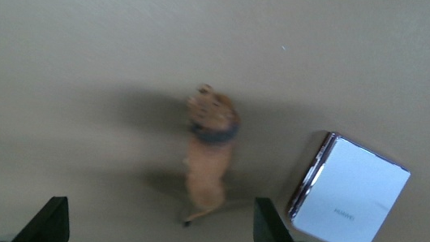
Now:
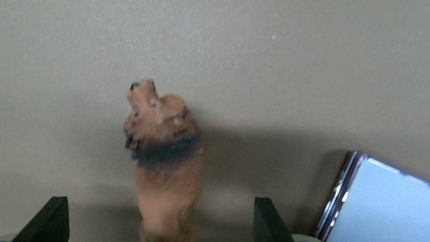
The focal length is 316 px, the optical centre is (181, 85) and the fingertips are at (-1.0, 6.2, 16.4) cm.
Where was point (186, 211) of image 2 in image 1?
[223, 173]
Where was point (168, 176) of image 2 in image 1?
[217, 150]
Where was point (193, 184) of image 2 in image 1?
[230, 155]
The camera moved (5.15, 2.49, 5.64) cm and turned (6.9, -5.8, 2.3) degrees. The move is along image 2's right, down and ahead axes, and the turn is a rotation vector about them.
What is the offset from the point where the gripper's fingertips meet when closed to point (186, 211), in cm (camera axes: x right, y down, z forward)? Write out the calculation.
In image 1: (223, 173)
Lens distortion: small
With the camera's turn undone = (223, 173) rotated by (-6.9, 5.8, -2.3) degrees = (263, 215)
Disparity in x = 263 - 186 = 77 px
Pixels from centre = 263 - 181 = 82 px
Depth = (focal length × move right - pixels from centre × move ahead) / disparity = (316 × 5.15 - 82 × 5.64) / 77 = (1627.4 - 462.48) / 77 = 1164.92 / 77 = 15.1 cm
Right of the camera = (x - centre x) × depth / focal length = (186 - 181) × 15.1 / 316 = 0.2 cm
Down from the camera = (y - centre y) × depth / focal length = (211 - 85) × 15.1 / 316 = 6.0 cm
From the fingertips = (right, down, depth) - fingertips = (0.2, 6.0, 15.1) - (-1.0, 6.2, 16.4) = (1.2, -0.2, -1.3) cm
Between the fingers? yes
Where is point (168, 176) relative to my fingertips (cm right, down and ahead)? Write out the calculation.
In image 1: (217, 150)
Lens distortion: small
With the camera's turn undone = (217, 150) rotated by (-6.9, 5.8, -2.3) degrees = (255, 190)
Disparity in x = 255 - 168 = 87 px
Pixels from centre = 255 - 181 = 74 px
Depth = (focal length × move right - pixels from centre × move ahead) / disparity = (316 × 5.15 - 74 × 5.64) / 87 = (1627.4 - 417.36) / 87 = 1210.04 / 87 = 13.9 cm
Right of the camera = (x - centre x) × depth / focal length = (168 - 181) × 13.9 / 316 = -0.6 cm
Down from the camera = (y - centre y) × depth / focal length = (176 - 85) × 13.9 / 316 = 4.0 cm
From the fingertips = (right, down, depth) - fingertips = (-0.6, 4.0, 13.9) - (-1.0, 6.2, 16.4) = (0.4, -2.2, -2.5) cm
Between the fingers? no
